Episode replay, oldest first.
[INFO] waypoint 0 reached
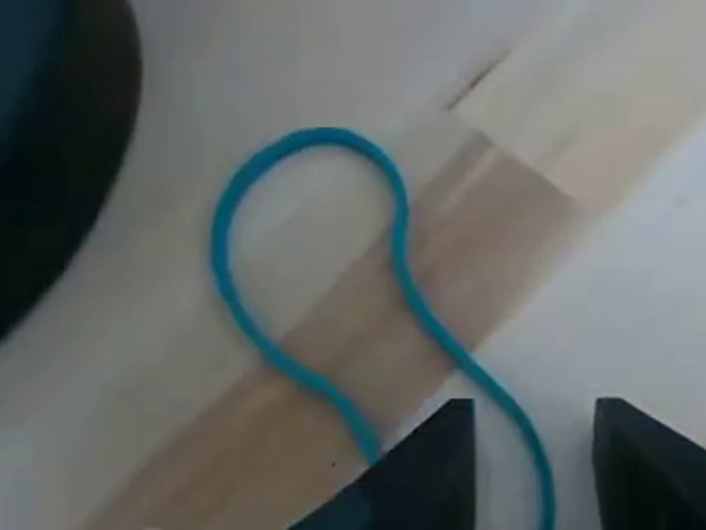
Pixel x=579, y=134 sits 13 centimeters from the camera.
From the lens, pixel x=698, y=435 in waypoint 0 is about 10 centimeters away.
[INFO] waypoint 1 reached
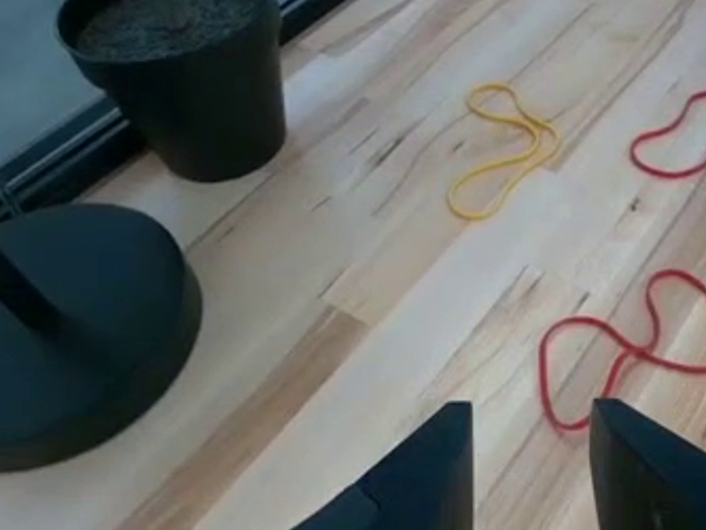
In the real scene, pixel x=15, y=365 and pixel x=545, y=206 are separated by 28 centimeters, point to point.
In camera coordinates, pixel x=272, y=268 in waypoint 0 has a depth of 13 centimeters.
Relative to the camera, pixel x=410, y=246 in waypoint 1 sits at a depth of 39 centimeters.
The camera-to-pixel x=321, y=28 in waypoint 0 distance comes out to 15 centimeters.
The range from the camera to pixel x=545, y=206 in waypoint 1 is 39 centimeters.
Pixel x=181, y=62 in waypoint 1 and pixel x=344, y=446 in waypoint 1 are 21 centimeters apart.
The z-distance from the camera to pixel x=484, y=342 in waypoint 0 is 11 centimeters.
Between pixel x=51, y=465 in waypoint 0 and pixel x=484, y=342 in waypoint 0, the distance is 7 centimeters.
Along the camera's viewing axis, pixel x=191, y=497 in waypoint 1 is 32 centimeters out.
